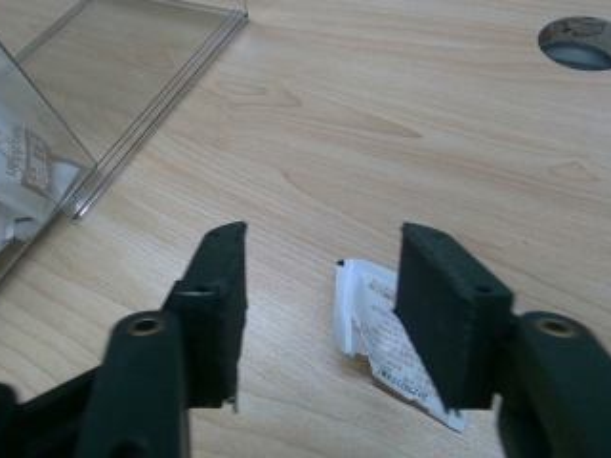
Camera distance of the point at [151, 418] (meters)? 0.050 m
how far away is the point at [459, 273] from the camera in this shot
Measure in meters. 0.079 m
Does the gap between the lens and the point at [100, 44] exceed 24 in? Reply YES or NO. NO
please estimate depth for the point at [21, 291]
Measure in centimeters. 20.0 cm
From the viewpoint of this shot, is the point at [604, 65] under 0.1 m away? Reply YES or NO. NO
